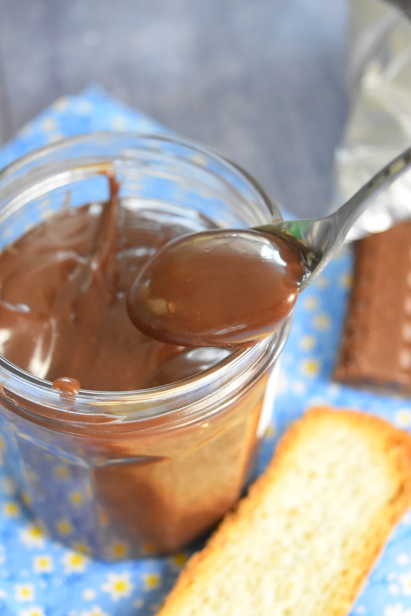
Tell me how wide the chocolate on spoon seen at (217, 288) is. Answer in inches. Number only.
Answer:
1.1
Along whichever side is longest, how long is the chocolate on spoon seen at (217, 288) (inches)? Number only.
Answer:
1.8
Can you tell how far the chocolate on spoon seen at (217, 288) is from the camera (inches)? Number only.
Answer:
9.7
